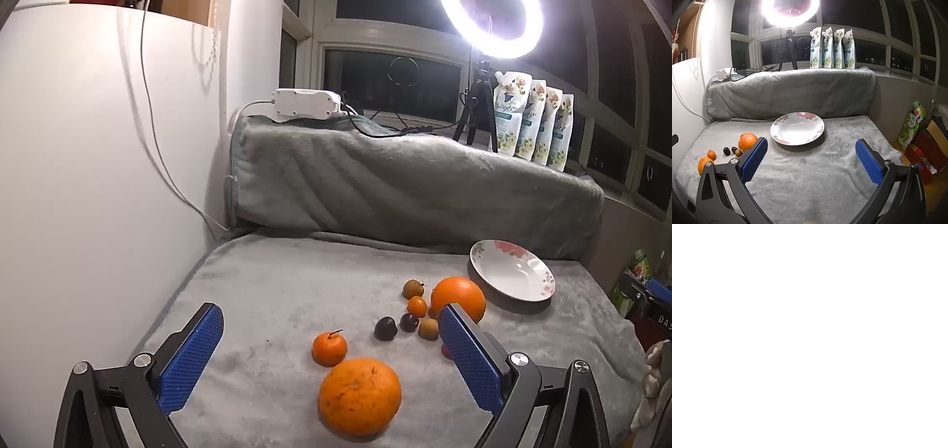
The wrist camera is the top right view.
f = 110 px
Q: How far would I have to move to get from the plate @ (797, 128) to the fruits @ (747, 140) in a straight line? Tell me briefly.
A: Best guess: 178 mm.
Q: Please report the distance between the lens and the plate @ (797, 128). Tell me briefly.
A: Close to 371 mm.
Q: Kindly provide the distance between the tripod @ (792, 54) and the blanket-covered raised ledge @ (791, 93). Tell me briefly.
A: Best guess: 184 mm.
